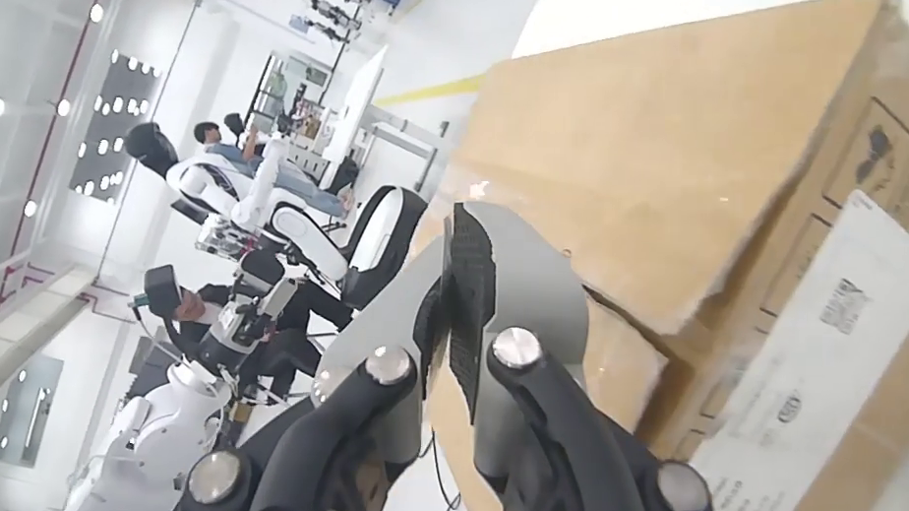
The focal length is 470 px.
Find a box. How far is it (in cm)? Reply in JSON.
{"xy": [784, 194], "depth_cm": 13.5}
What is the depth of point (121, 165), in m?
6.52
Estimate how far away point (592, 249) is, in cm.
19.4
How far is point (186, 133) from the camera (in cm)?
663.5
